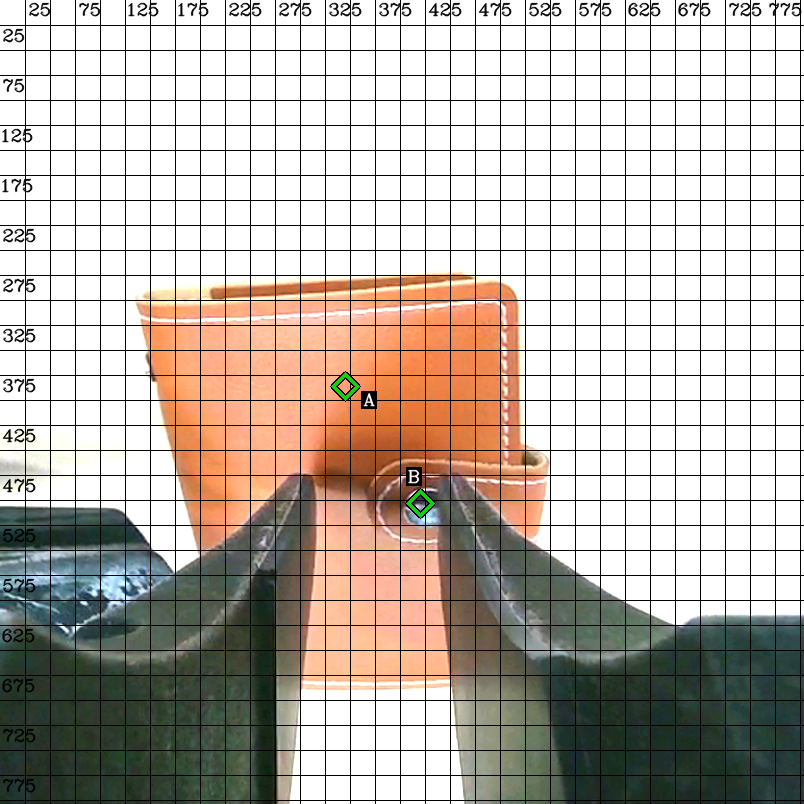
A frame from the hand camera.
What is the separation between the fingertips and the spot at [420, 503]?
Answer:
2.0 centimetres away.
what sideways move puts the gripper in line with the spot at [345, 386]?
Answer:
From here, 0.6 centimetres to the left.
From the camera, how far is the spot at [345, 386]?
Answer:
It's about 15.7 centimetres away.
